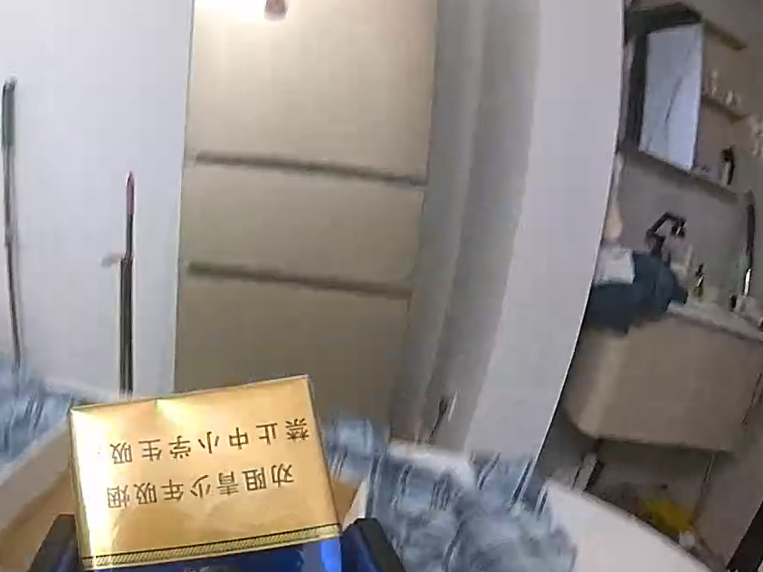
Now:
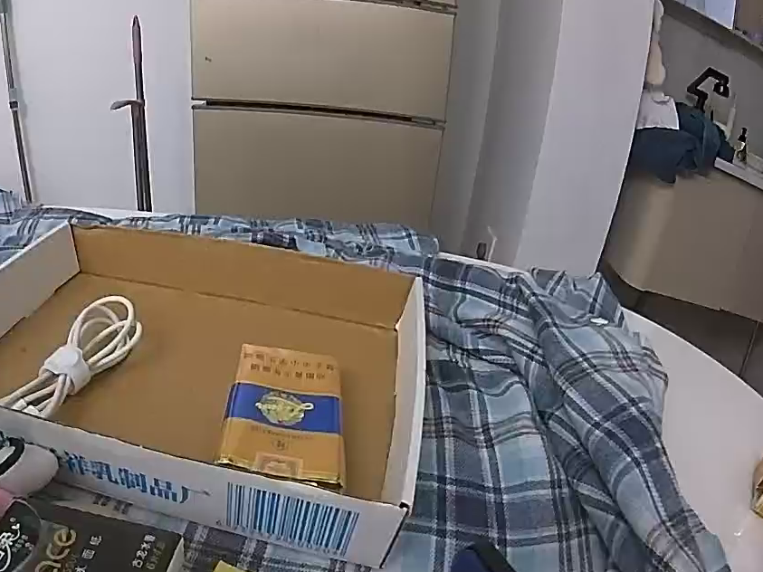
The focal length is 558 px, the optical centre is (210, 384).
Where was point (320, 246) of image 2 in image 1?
hidden
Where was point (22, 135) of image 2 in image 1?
[14, 274]
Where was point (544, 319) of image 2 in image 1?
[465, 515]
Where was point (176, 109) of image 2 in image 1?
[162, 269]
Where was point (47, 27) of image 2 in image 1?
[47, 170]
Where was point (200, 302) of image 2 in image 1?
hidden
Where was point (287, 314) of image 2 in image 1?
hidden
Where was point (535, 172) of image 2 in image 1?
[495, 334]
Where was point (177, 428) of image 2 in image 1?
out of view
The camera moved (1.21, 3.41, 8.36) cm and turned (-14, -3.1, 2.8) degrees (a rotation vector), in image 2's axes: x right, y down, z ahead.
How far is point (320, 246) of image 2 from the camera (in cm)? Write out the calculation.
Same point in image 1: hidden, so can't triangulate
Depth ≈ 41.1 cm
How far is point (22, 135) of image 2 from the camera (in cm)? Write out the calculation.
Same point in image 1: (14, 274)
Lens distortion: too large to triangulate
Depth ≈ 165.4 cm
